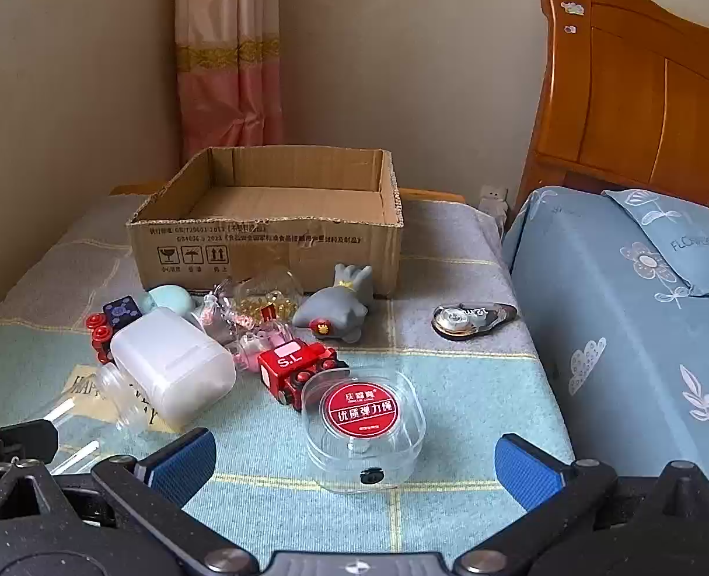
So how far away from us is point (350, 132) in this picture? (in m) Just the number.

1.219

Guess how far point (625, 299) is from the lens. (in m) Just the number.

0.660

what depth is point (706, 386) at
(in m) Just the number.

0.489

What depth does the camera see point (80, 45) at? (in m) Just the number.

0.521

